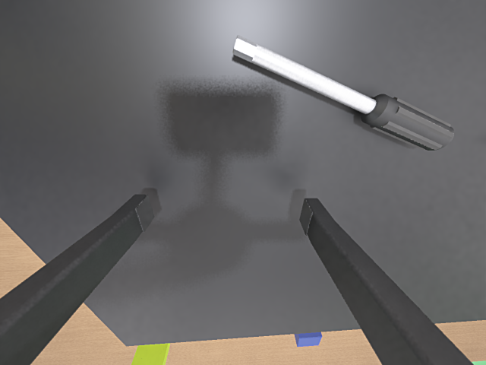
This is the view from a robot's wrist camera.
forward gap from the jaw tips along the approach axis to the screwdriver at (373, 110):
0.3 in
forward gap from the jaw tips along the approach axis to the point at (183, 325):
0.7 in
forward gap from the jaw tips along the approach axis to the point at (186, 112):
0.6 in
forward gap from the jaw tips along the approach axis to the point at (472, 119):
0.9 in
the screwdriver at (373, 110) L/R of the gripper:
Right
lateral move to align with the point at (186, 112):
Left: 0.9 in
